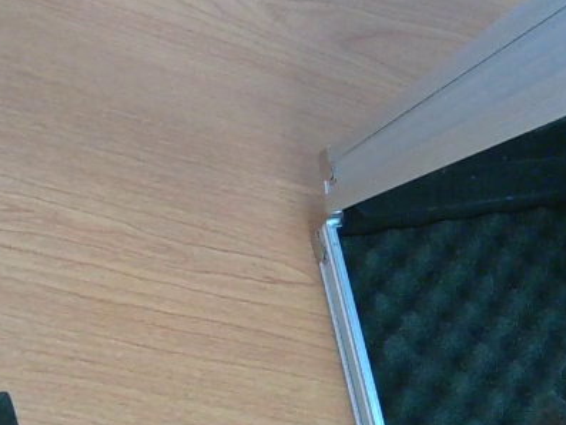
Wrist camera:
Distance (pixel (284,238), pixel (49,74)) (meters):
0.166
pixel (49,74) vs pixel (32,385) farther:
pixel (49,74)
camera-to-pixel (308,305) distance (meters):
0.312
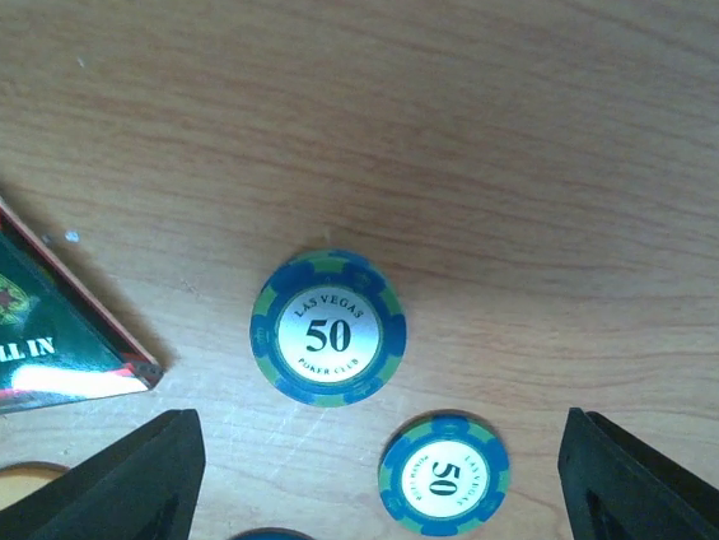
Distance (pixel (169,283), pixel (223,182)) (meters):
0.031
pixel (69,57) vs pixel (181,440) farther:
pixel (69,57)
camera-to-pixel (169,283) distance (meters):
0.138
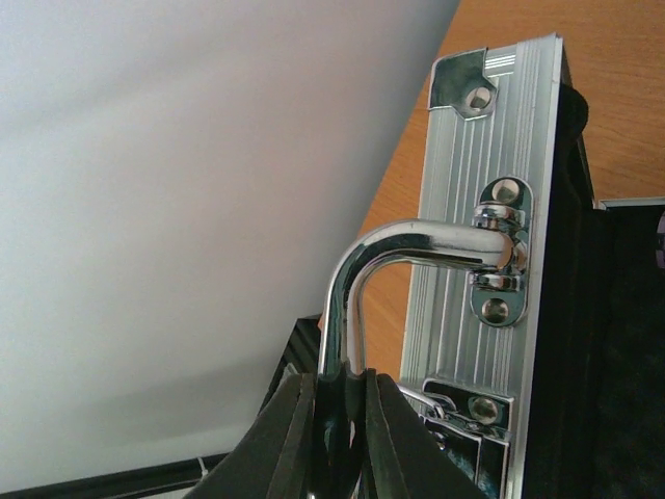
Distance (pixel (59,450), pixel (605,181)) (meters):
0.669
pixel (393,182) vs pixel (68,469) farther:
pixel (68,469)
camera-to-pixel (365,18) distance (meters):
0.441
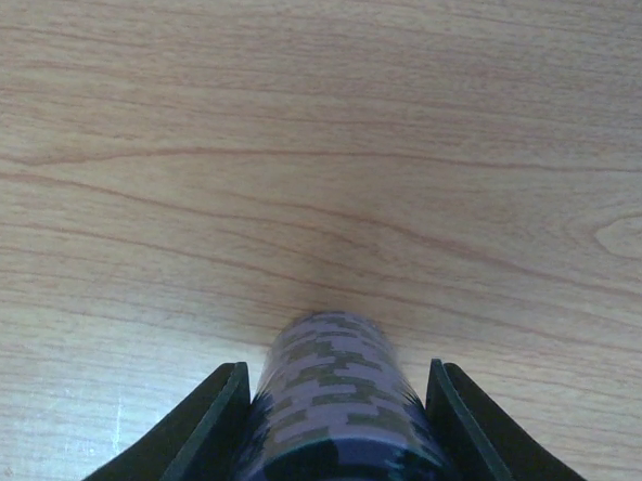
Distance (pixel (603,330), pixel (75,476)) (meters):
0.167
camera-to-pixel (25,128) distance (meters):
0.119
